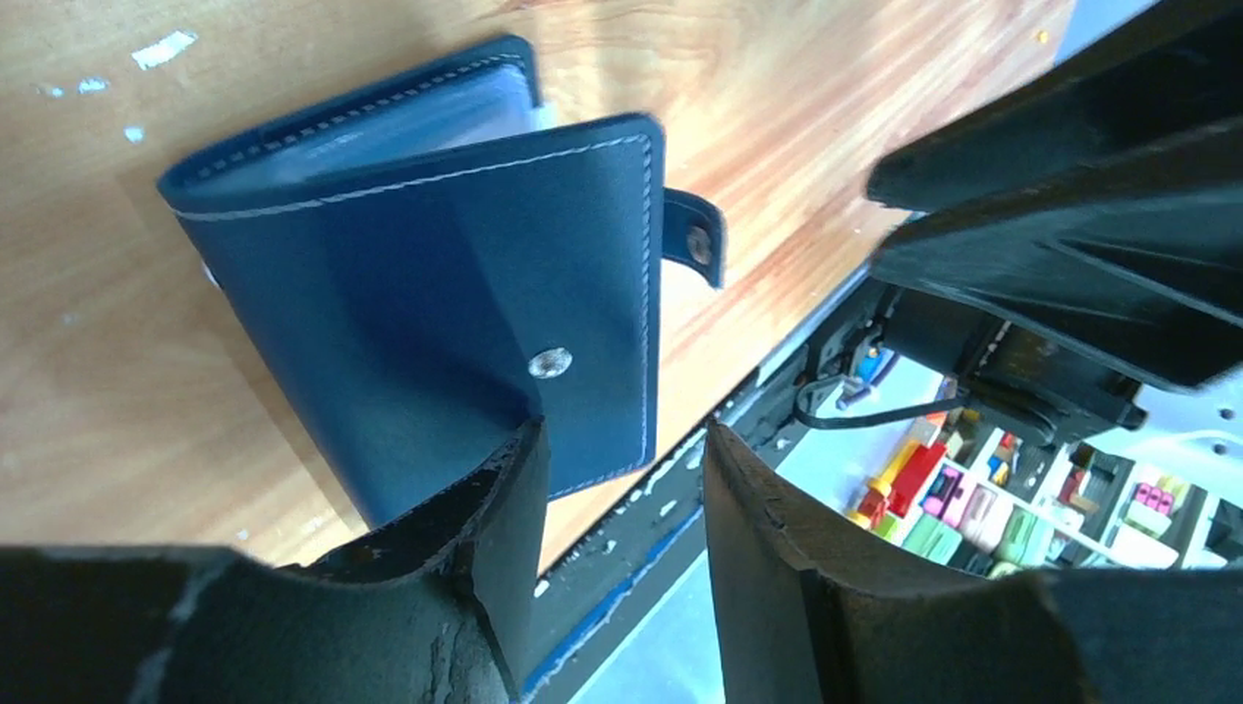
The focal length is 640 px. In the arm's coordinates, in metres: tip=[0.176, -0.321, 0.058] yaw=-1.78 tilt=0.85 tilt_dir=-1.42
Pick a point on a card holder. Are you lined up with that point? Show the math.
Card holder: at (437, 277)
Going straight down, the gripper lands at: (609, 420)
Error right in the picture ≈ -0.034 m
Error up in the picture ≈ 0.048 m
Picture right, in the arm's axes = (cos(yaw), sin(yaw)) = (cos(-1.78), sin(-1.78)) = (-0.208, -0.978)
Picture up, in the arm's axes = (-sin(yaw), cos(yaw)) = (0.978, -0.208)
Move = error right × picture right + error up × picture up = -0.034 × (-0.208, -0.978) + 0.048 × (0.978, -0.208) = (0.054, 0.023) m
New position = tip + move = (0.176, -0.321) + (0.054, 0.023) = (0.230, -0.298) m
Distance to move = √(0.054² + 0.023²) = 0.059 m
Lined up (within 0.02 m)? 0.059 ≥ 0.02, so no
